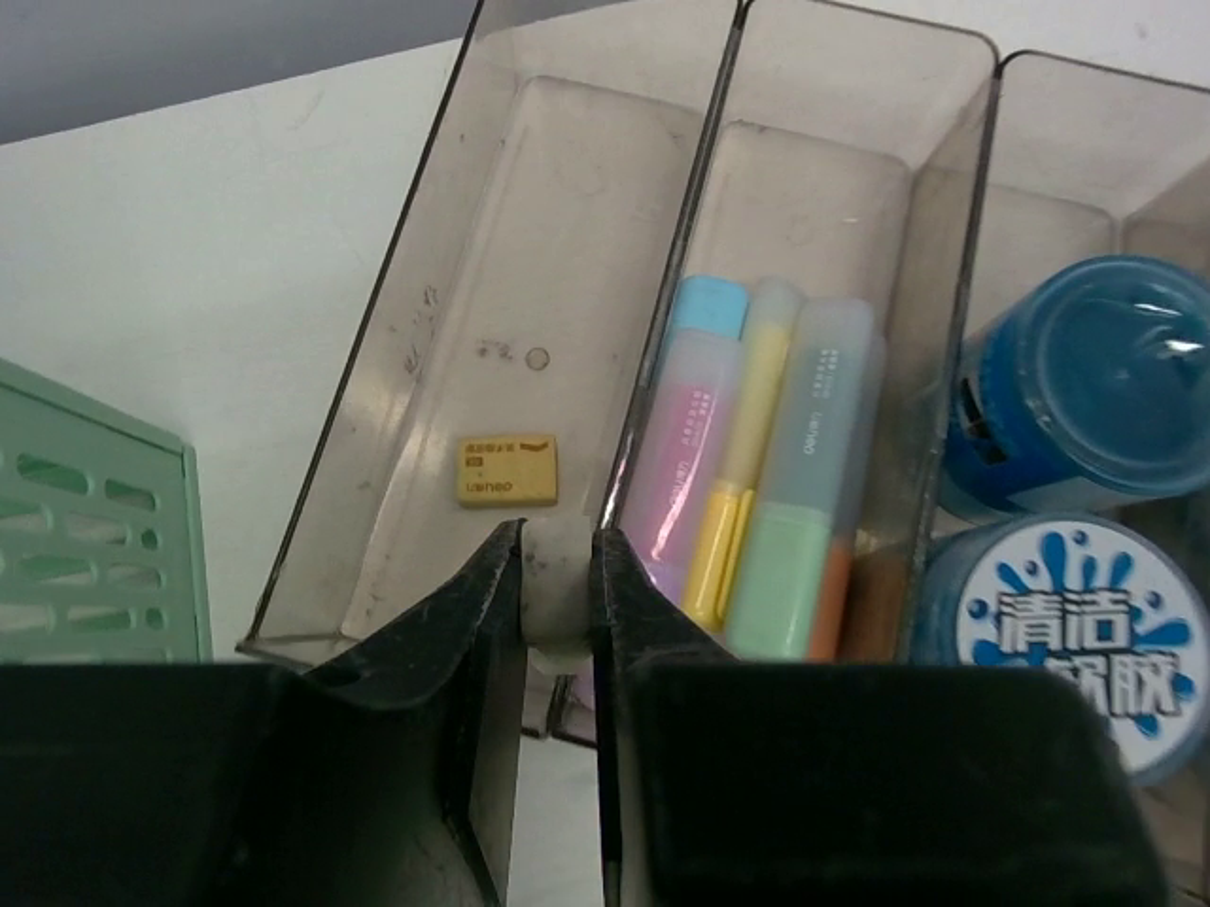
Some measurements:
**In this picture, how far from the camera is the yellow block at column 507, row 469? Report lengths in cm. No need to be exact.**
~24 centimetres

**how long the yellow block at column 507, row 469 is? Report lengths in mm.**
~32 millimetres

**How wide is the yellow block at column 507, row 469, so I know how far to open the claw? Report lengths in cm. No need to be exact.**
~2 centimetres

